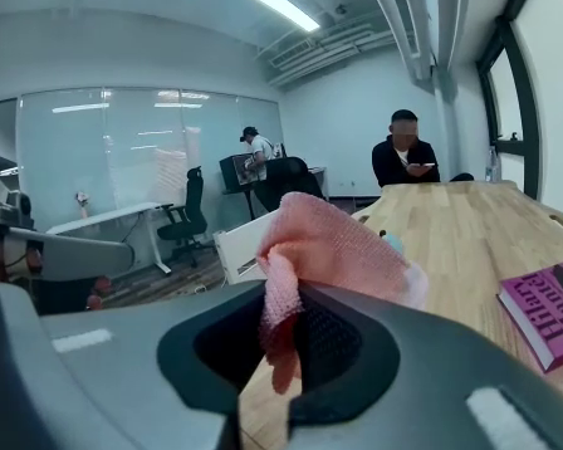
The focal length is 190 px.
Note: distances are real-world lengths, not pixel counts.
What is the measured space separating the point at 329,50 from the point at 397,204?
3.098 meters

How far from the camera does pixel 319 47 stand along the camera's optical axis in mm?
2228

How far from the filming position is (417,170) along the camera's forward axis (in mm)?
964

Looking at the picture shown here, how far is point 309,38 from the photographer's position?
6.867 feet

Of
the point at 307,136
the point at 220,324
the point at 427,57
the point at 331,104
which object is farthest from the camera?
the point at 307,136

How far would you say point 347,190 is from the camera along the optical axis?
3.479m

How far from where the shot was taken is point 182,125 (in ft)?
7.586

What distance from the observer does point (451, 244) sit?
383 millimetres

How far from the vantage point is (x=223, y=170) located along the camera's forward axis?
2688 millimetres

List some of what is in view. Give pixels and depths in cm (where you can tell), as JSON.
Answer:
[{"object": "container", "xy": [390, 239]}, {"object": "cloth", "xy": [323, 244], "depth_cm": 11.7}]

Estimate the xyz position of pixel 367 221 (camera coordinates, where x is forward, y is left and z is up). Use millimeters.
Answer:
(654, -312, 4)

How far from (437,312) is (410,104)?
10.875 ft

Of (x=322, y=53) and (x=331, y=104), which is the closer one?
(x=322, y=53)

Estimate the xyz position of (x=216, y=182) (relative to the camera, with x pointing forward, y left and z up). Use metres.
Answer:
(2.877, 1.042, 0.650)

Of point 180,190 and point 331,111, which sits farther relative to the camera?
point 331,111

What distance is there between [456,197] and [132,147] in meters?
3.066

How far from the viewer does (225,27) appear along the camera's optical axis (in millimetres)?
1895

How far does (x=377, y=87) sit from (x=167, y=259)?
417.8cm
